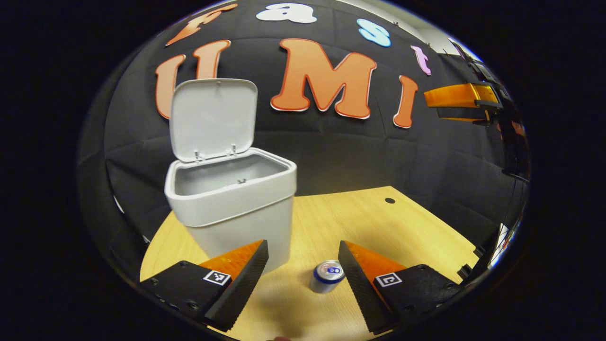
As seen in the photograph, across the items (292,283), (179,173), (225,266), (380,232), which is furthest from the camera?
(380,232)

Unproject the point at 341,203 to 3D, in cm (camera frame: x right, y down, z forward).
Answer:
(17.7, 14.6, 68.9)

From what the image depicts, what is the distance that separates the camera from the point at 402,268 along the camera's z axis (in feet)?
0.238

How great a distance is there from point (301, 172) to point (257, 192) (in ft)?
1.384

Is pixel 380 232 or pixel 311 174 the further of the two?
pixel 311 174

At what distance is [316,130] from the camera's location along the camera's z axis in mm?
541

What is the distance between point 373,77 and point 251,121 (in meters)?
0.516

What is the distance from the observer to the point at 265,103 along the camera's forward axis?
0.439 m

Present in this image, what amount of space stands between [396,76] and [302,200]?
82.1cm

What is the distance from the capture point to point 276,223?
283 mm

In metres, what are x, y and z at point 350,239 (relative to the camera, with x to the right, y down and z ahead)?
(0.162, 0.249, 0.468)

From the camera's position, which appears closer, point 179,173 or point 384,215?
point 179,173

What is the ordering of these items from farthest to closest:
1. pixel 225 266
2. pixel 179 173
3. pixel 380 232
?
1. pixel 380 232
2. pixel 179 173
3. pixel 225 266

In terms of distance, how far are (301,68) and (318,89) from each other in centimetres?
10.5

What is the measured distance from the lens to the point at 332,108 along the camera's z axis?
19.57 inches

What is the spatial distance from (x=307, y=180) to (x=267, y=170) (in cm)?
31.6

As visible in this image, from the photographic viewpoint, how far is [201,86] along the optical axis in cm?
23.1

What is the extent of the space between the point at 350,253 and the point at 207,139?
1.298 ft

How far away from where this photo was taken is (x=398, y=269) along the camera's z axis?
7.3 cm

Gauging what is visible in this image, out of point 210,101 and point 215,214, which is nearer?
point 215,214

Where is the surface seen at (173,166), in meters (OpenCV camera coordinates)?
(-0.285, -0.024, 0.245)

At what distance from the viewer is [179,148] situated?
0.271 meters

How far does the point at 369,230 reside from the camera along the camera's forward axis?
504 millimetres
